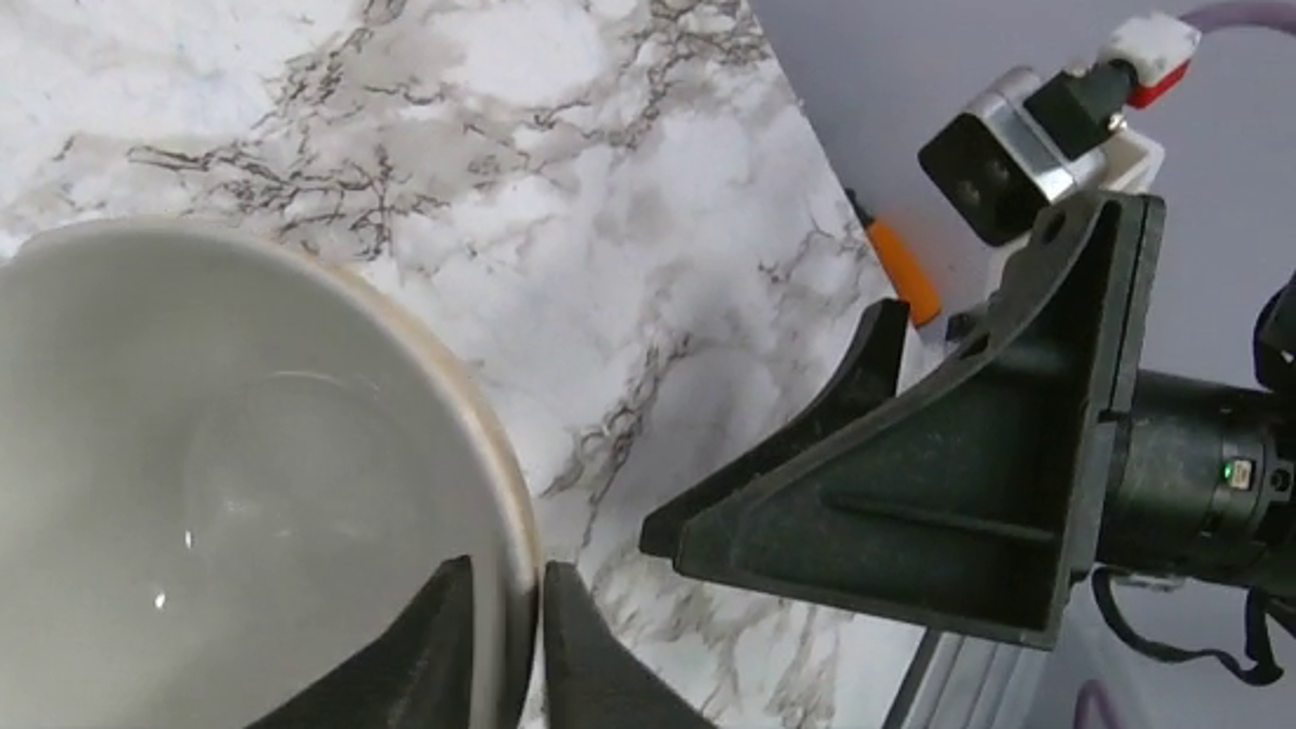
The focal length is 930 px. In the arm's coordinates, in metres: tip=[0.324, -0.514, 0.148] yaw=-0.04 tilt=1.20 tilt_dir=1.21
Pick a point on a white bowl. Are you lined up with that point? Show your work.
White bowl: pixel (163, 464)
Spot straight below the gripper: (498, 582)
Gap right in the image: about -0.038 m
Gap up in the image: about 0.024 m
Image right, in the arm's axes = (cos(yaw), sin(yaw)) = (cos(-0.04), sin(-0.04)) = (0.999, -0.040)
Image up, in the arm's axes = (-sin(yaw), cos(yaw)) = (0.040, 0.999)
Move = gap right * image right + gap up * image up = -0.038 * (0.999, -0.040) + 0.024 * (0.040, 0.999) = (-0.037, 0.025) m
Goal = tip + move = (0.324, -0.514) + (-0.037, 0.025) = (0.287, -0.489) m
Distance to move = sqrt((-0.037)^2 + 0.025^2) = 0.045 m
Lined up (within 0.02 m)? 0.045 >= 0.02, so no
